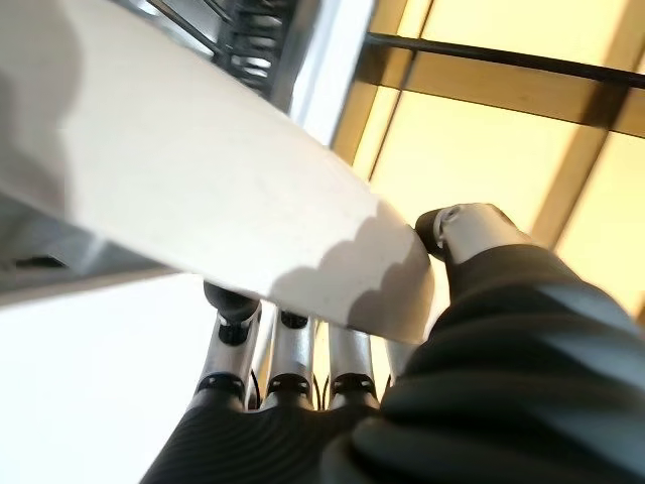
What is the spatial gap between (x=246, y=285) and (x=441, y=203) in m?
0.362

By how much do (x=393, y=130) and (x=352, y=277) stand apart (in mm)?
363

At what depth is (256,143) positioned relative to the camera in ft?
0.216

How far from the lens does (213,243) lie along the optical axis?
6.5cm

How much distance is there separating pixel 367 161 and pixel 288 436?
38.6 centimetres

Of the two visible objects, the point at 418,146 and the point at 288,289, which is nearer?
the point at 288,289

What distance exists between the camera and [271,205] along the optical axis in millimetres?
69

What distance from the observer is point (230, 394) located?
0.091 metres

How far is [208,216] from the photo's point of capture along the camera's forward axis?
64mm

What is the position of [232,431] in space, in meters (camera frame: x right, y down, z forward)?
(-0.018, 0.041, 0.068)

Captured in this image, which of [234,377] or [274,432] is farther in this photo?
[234,377]

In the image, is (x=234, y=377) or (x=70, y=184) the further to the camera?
(x=234, y=377)

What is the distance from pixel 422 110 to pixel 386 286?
0.363 m

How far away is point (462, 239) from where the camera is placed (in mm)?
75

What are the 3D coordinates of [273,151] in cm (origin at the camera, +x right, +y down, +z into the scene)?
(-0.9, -2.1, 6.8)

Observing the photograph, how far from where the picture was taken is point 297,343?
0.115 meters

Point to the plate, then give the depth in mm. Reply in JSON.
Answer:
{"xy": [190, 192], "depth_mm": 62}

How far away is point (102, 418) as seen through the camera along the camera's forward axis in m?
0.231
